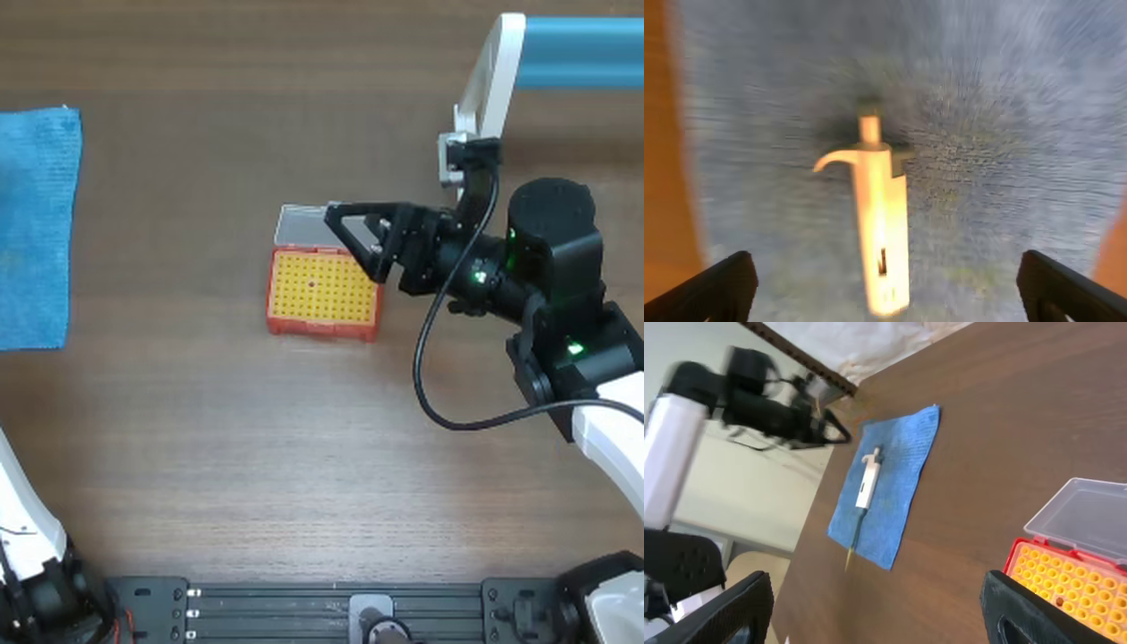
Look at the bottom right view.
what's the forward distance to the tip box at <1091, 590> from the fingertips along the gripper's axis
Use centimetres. Roughly 7.6 centimetres.
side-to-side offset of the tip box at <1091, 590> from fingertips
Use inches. 6.0 inches right.
